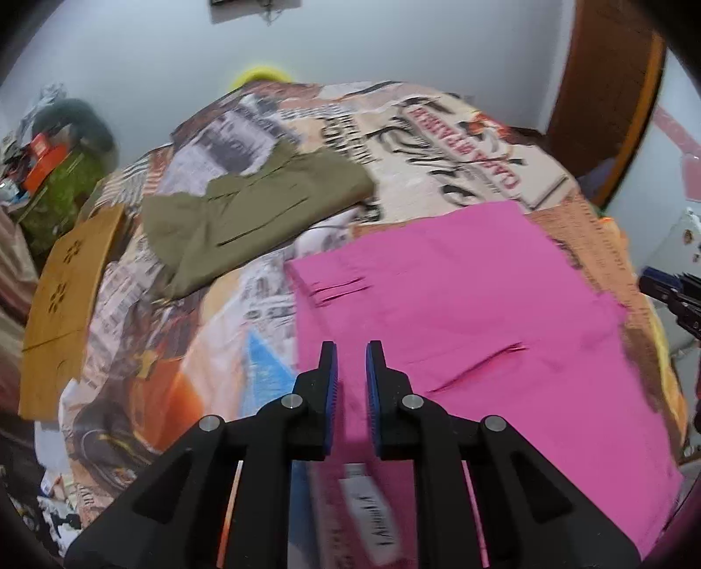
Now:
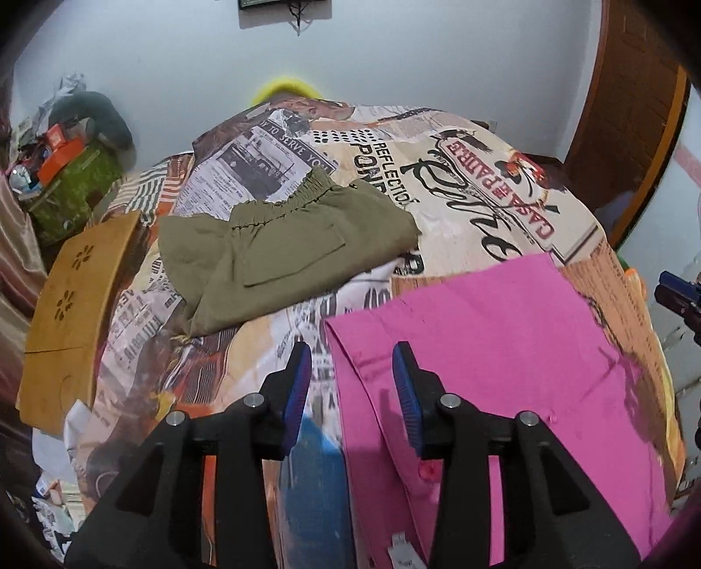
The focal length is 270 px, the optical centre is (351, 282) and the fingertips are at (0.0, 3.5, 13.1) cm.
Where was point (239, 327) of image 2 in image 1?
[213, 282]
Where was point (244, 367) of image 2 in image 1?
[213, 313]
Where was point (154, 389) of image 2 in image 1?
[137, 350]
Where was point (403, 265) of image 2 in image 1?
[362, 214]
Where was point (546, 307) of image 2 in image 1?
[510, 247]
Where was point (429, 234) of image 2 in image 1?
[388, 186]
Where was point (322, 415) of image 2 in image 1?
[281, 345]
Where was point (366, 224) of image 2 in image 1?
[326, 180]
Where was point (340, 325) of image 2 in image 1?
[300, 267]
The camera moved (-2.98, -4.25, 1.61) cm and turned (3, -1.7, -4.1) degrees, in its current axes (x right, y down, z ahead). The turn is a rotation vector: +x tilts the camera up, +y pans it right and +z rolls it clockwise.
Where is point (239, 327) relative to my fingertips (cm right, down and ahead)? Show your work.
In image 1: (213, 282)
Lens distortion: too large to triangulate
Depth ≈ 26.6 cm
Right of the camera ≈ -11.9 cm
Down from the camera ≈ 4.7 cm
From the fingertips = (right, down, depth) - fingertips = (-11.9, 4.7, 26.6) - (0.0, 3.5, 13.1) = (-11.9, 1.2, 13.5) cm
Would the fingertips close on that exact spot? no
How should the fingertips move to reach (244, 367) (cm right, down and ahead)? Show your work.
In image 1: (213, 313)
Lens distortion: too large to triangulate
Depth ≈ 21.2 cm
Right of the camera ≈ -9.3 cm
Down from the camera ≈ 7.3 cm
From the fingertips = (right, down, depth) - fingertips = (-9.3, 7.3, 21.2) - (0.0, 3.5, 13.1) = (-9.3, 3.8, 8.1) cm
Would the fingertips close on that exact spot? no
